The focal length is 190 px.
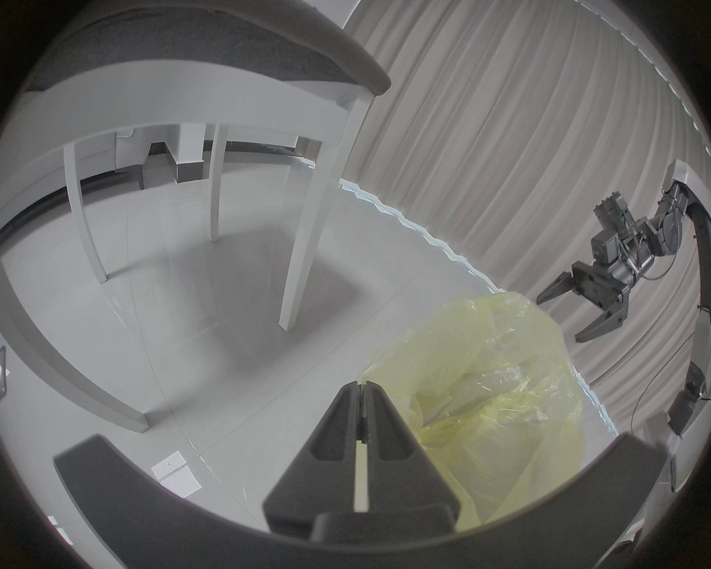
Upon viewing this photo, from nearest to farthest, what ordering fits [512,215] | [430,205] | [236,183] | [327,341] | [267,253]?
[327,341] < [267,253] < [236,183] < [512,215] < [430,205]

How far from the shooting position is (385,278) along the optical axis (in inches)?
27.31

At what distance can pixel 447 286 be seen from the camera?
2.837 feet

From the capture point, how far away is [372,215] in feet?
3.887

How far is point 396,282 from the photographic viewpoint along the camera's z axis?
0.702 m

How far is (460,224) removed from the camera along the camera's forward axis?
1163 millimetres

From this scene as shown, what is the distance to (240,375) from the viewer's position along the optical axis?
287mm

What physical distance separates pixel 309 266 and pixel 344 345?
213mm

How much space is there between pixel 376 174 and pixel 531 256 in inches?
49.32

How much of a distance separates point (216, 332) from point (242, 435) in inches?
7.76

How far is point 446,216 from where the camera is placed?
3.925ft

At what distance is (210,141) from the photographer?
1.040m

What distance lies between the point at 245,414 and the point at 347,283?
1.406 feet

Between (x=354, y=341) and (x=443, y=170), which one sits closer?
(x=354, y=341)

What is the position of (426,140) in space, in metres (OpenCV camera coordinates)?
(0.483, -1.001, 1.076)

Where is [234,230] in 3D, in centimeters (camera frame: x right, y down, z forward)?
(-40.5, -18.3, 55.6)

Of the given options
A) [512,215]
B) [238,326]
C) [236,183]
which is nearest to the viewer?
[238,326]

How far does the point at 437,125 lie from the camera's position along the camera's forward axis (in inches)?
39.50

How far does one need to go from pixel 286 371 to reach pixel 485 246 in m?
1.315

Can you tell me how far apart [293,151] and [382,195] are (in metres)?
1.160

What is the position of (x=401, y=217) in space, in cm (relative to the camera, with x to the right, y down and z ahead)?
(34.4, -51.8, 138.6)

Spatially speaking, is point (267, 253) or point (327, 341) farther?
point (267, 253)

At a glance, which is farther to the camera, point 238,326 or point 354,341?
point 354,341
